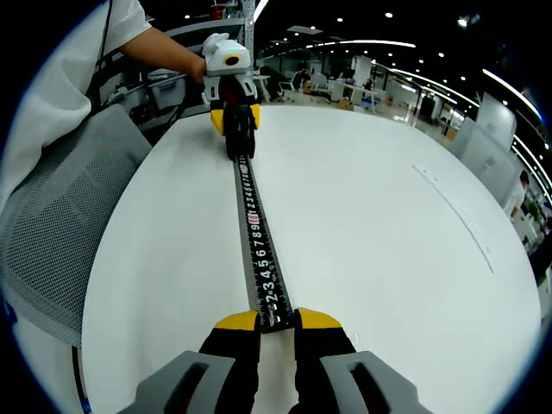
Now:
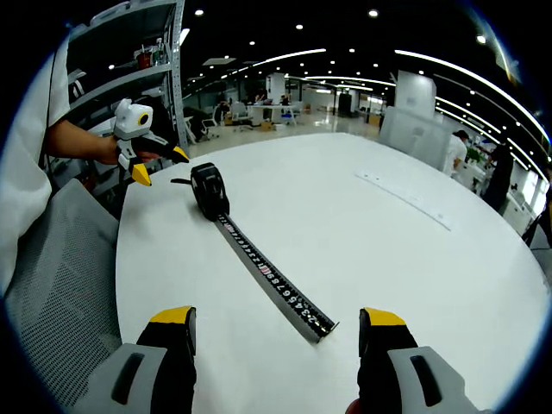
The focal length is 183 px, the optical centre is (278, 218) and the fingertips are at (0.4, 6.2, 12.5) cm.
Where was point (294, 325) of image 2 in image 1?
[250, 295]
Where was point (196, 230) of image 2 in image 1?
[213, 166]
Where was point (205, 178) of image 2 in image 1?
[235, 114]
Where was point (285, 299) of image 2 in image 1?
[253, 259]
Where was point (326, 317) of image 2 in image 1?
[289, 304]
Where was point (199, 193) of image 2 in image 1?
[226, 128]
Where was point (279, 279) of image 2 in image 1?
[262, 234]
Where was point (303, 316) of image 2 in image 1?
[262, 289]
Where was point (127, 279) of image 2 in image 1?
[132, 198]
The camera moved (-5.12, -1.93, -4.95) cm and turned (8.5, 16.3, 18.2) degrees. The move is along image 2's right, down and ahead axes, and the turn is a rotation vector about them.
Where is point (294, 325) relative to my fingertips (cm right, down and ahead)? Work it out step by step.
In image 1: (250, 295)
Lens distortion: significant, but it mostly cancels in the depth
Corrected for the turn = (250, 295) rotated by (-8.5, -16.3, -18.2) degrees = (224, 351)
Disparity in x = 224 - 294 = -70 px
Pixels from centre = 224 - 278 = -54 px
Depth = (focal length * move right - pixels from centre * move ahead) / disparity = (183 * (-5.12) - (-54) * (-4.95)) / (-70) = (-936.96 - 267.3) / (-70) = -1204.26 / (-70) = 17.2 cm
Right of the camera ~ 1.7 cm
Down from the camera ~ 11.5 cm
From the fingertips = (right, down, depth) - fingertips = (1.7, 11.5, 17.2) - (0.4, 6.2, 12.5) = (1.3, 5.3, 4.7) cm
Is that point where the fingertips would close? no
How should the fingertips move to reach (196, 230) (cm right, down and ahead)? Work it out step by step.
In image 1: (213, 166)
Lens distortion: small
Corrected for the turn = (213, 166) rotated by (-8.5, -16.3, -18.2) degrees = (138, 223)
Disparity in x = 138 - 196 = -58 px
Pixels from centre = 138 - 278 = -140 px
Depth = (focal length * move right - pixels from centre * move ahead) / disparity = (183 * (-5.12) - (-140) * (-4.95)) / (-58) = (-936.96 - 693) / (-58) = -1629.96 / (-58) = 28.1 cm
Right of the camera ~ -13.7 cm
Down from the camera ~ 2.0 cm
From the fingertips = (right, down, depth) - fingertips = (-13.7, 2.0, 28.1) - (0.4, 6.2, 12.5) = (-14.1, -4.2, 15.6) cm
Is that point where the fingertips would close? no
